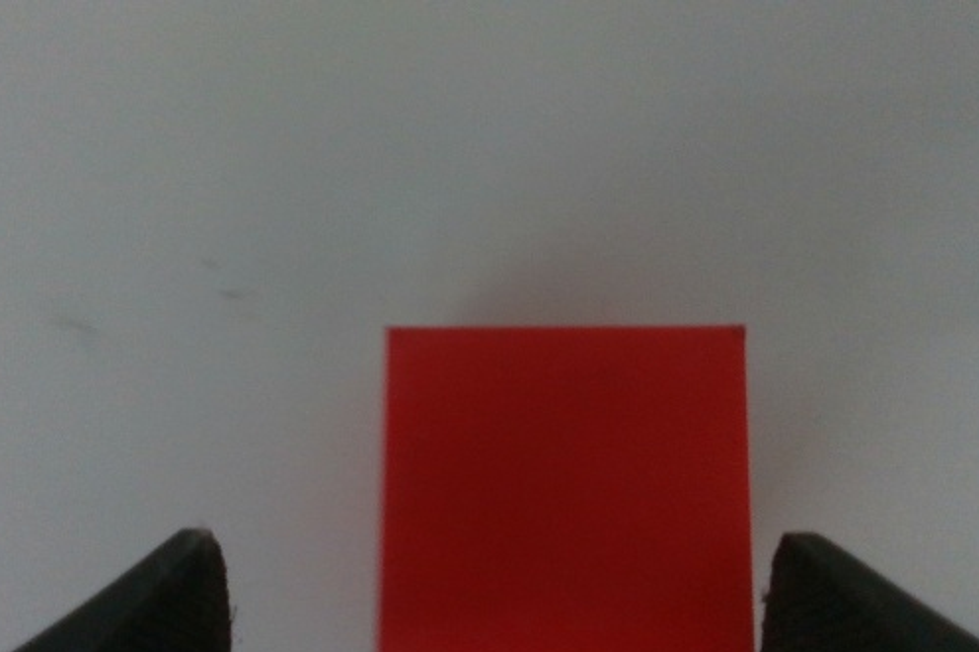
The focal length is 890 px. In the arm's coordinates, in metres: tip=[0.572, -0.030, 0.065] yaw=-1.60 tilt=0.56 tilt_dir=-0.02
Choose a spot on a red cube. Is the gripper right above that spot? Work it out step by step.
Red cube: pixel (563, 508)
Going straight down, the gripper lands at: (490, 601)
Error right in the image ≈ 0.011 m
Error up in the image ≈ 0.012 m
Image right, in the arm's axes = (cos(yaw), sin(yaw)) = (cos(-1.60), sin(-1.60)) = (-0.029, -1.000)
Image up, in the arm's axes = (-sin(yaw), cos(yaw)) = (1.000, -0.029)
Move = error right × image right + error up × image up = 0.011 × (-0.029, -1.000) + 0.012 × (1.000, -0.029) = (0.012, -0.011) m
New position = tip + move = (0.572, -0.030) + (0.012, -0.011) = (0.584, -0.041) m
Distance to move = √(0.012² + (-0.011)²) = 0.016 m
Lined up (within 0.02 m)? 0.016 < 0.02, so yes
